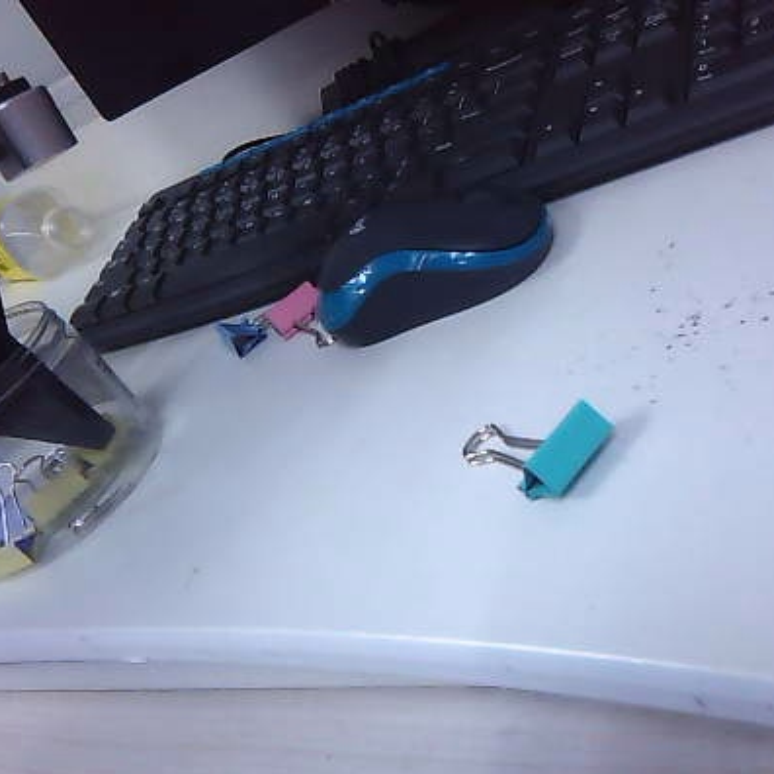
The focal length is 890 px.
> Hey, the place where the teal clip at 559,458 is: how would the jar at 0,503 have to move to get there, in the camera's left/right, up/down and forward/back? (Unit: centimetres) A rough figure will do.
20 cm to the right / 2 cm up / 11 cm back
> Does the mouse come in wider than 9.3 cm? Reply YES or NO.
NO
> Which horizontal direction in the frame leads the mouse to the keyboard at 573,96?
right
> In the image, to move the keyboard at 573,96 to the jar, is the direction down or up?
down
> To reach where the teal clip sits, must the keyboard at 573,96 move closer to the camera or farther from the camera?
closer
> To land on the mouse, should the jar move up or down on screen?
up
